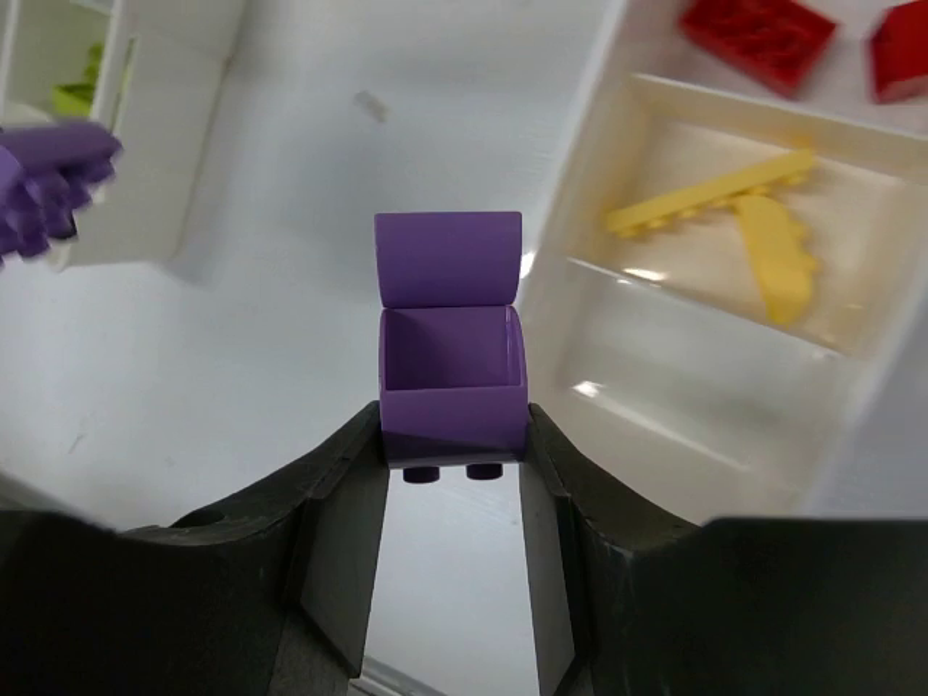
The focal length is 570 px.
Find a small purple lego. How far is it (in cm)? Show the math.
Location: (453, 351)
Endpoints: (449, 213), (455, 462)
Size in pixels = √((455 - 449)² + (462 - 213)²) = 249 px
Actual size ≈ 5.3 cm
Depth = focal length × actual size / size in pixels = 570 × 5.3 / 249 = 12.1 cm
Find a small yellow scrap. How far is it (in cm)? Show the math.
Location: (785, 268)
Endpoints: (761, 195), (801, 313)
Size in pixels = √((801 - 761)² + (313 - 195)²) = 125 px
Actual size ≈ 5.7 cm
Depth = focal length × actual size / size in pixels = 570 × 5.7 / 125 = 26.0 cm
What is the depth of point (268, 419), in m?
0.435
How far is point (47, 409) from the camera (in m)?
0.548
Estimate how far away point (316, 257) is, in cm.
40.8
